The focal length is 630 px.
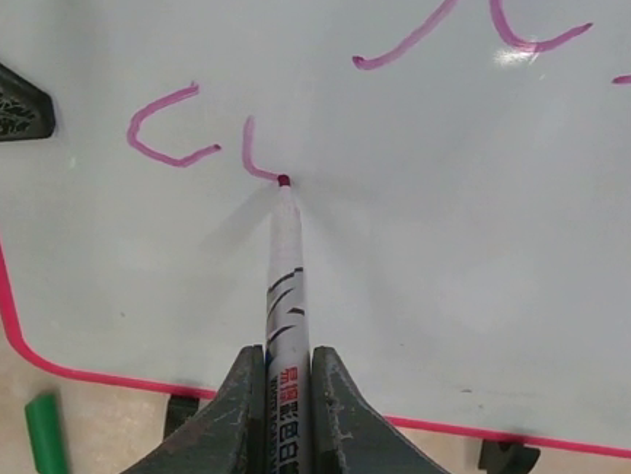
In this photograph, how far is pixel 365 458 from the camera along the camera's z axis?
0.262 ft

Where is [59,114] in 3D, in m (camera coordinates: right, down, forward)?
(-0.070, -0.033, 0.172)

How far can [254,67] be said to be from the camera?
0.160 m

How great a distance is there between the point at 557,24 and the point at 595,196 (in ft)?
0.190

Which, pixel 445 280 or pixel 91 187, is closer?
pixel 91 187

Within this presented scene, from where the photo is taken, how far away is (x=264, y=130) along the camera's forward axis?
0.569ft

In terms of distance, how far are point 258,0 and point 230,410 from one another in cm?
9.6

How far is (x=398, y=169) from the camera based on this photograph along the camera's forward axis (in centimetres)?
18.1

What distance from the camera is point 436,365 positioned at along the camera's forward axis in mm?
250

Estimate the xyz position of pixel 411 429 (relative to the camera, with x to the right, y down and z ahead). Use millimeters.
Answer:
(47, 94, 302)

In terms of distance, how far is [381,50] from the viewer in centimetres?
15.5

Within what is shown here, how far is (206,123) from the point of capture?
17.2 centimetres

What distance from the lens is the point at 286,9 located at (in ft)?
0.488

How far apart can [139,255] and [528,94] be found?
0.131 metres

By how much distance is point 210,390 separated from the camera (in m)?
0.269

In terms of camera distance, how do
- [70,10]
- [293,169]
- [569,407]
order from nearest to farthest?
[70,10]
[293,169]
[569,407]

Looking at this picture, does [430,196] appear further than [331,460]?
Yes

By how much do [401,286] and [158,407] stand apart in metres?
0.139

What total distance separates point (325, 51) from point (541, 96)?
0.056 m

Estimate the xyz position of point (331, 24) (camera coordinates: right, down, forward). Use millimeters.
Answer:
(4, -50, 151)

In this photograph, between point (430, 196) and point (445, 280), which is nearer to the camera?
point (430, 196)

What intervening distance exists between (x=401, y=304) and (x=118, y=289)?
0.101 metres

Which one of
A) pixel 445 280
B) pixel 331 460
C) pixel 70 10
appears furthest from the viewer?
pixel 445 280
